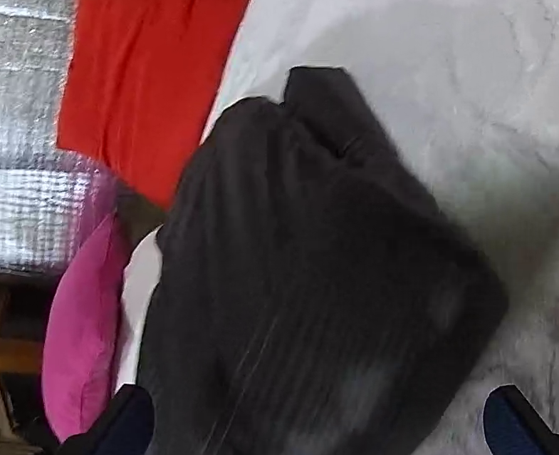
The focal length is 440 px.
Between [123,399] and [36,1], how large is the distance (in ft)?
2.87

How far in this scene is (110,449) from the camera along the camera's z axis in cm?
8.1

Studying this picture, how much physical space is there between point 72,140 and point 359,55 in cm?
75.9

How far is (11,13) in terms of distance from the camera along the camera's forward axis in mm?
669

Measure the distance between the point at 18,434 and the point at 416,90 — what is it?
46.92 inches

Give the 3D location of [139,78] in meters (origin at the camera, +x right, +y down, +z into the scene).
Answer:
(-0.232, -0.247, 0.668)

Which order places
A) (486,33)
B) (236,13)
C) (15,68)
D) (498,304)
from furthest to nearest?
(15,68) > (236,13) > (486,33) > (498,304)

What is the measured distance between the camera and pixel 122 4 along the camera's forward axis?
0.64 m

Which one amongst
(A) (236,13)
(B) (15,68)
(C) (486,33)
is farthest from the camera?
(B) (15,68)

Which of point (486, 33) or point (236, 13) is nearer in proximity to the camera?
point (486, 33)

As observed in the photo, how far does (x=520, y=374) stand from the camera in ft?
0.35

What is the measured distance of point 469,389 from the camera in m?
0.12

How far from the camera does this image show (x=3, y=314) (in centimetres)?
95.0

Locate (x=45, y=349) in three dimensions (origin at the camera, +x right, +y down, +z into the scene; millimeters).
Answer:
(-447, 220, 717)

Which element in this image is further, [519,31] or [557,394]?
[519,31]

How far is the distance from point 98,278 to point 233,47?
1.414 ft

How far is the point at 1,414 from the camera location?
0.94m

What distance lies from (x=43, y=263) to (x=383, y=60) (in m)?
1.05

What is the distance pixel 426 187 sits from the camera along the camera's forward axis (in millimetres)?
162

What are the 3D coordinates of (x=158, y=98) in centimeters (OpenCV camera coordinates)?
(-19.5, -20.7, 66.0)

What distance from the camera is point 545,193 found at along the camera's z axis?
0.369 feet

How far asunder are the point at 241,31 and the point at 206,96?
134 mm

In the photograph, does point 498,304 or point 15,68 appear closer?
point 498,304
